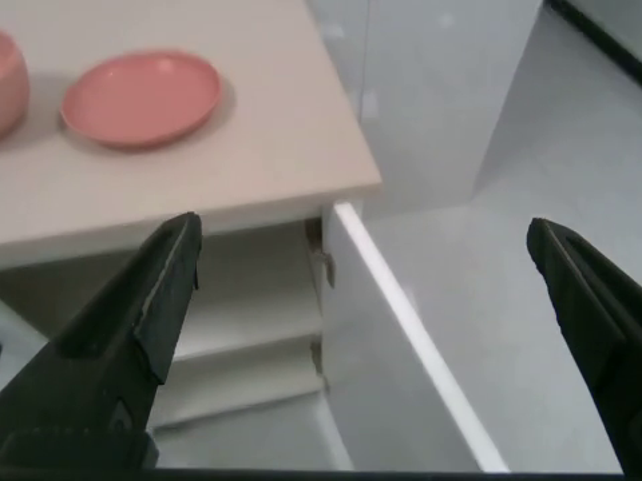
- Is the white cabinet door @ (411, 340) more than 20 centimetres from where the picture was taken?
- yep
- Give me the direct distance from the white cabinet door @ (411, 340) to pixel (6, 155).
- 42.9 centimetres
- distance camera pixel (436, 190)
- 142.0 centimetres
